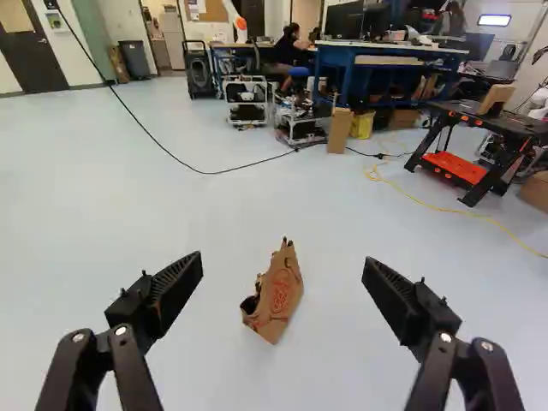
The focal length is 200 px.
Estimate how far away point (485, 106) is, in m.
1.44
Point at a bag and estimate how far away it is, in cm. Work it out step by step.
Pixel: (276, 293)
Opposite edges: (255, 331), (296, 257)
Size in pixels = sqrt((296 - 255)**2 + (331 - 257)**2) = 85 px
Real size ~ 33.1 cm
Depth = focal length * real size / size in pixels = 200 * 33.1 / 85 = 77.9 cm
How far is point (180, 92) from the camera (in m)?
4.70
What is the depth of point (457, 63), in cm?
255.2
